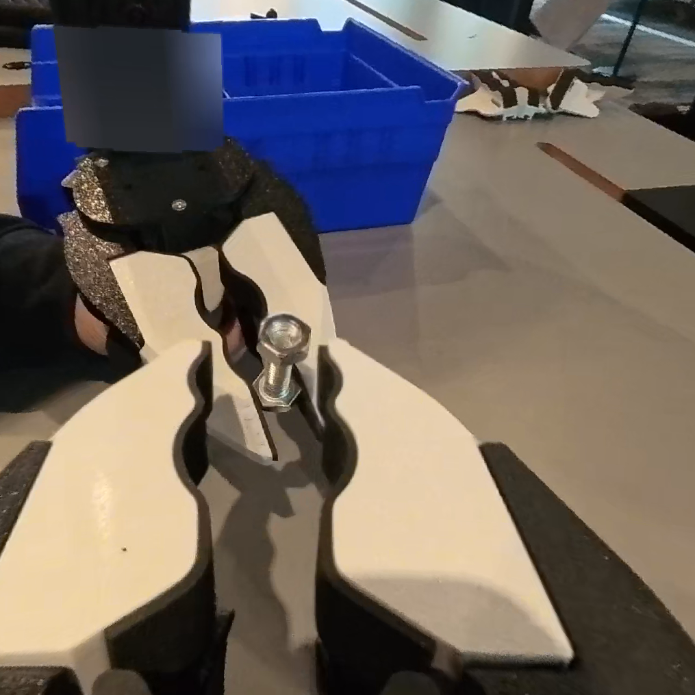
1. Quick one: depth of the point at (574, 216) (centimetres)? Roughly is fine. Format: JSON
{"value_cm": 49}
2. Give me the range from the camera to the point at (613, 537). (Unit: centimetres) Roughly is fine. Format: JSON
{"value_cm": 25}
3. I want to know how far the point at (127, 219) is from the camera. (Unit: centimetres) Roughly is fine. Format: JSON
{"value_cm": 20}
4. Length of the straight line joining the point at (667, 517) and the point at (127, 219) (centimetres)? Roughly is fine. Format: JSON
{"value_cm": 26}
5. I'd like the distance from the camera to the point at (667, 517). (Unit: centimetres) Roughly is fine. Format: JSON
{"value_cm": 26}
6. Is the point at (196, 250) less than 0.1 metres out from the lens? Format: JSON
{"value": false}
